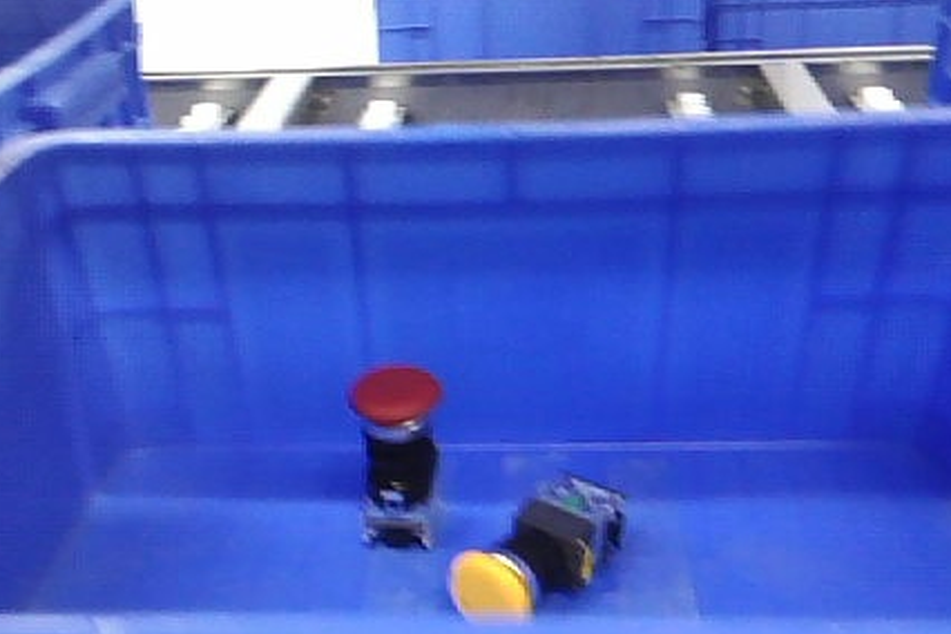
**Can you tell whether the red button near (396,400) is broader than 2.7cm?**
Yes.

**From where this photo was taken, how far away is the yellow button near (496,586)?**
43.1cm.

